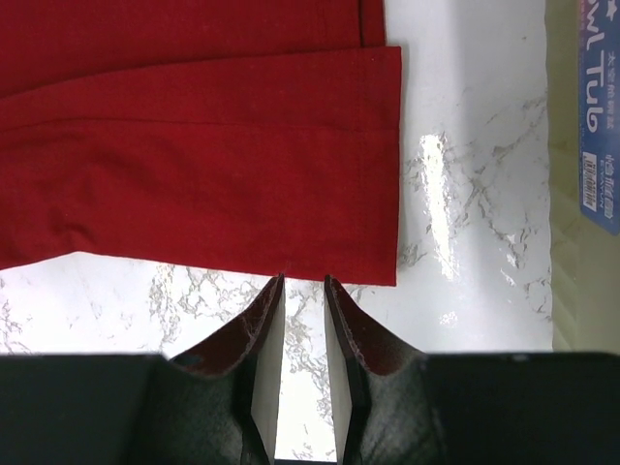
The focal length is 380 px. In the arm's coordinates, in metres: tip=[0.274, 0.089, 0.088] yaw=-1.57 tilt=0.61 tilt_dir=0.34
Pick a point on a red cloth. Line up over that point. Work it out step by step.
Red cloth: pixel (250, 162)
Where the gripper would land: (332, 234)
Error right in the picture: about -0.047 m
Error up in the picture: about 0.039 m
Picture right, in the arm's axes = (cos(yaw), sin(yaw)) = (cos(-1.57), sin(-1.57)) = (0.001, -1.000)
Picture up, in the arm's axes = (-sin(yaw), cos(yaw)) = (1.000, 0.001)
Move = error right * picture right + error up * picture up = -0.047 * (0.001, -1.000) + 0.039 * (1.000, 0.001) = (0.039, 0.047) m
Goal = tip + move = (0.274, 0.089) + (0.039, 0.047) = (0.313, 0.136) m
Length of the move = sqrt(0.039^2 + 0.047^2) = 0.061 m
Lined up before the move (within 0.02 m)? 0.061 >= 0.02, so no
